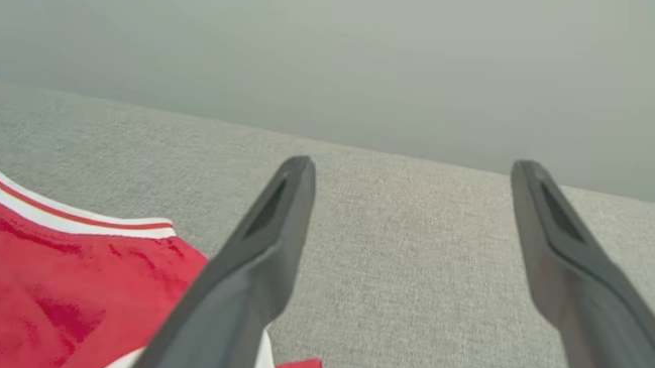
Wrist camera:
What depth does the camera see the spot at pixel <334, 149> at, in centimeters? About 43.5 cm.
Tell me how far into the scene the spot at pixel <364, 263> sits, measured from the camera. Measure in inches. That's 12.3 in.
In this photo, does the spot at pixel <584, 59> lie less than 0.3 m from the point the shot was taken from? nope
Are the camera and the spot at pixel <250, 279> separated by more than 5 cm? yep
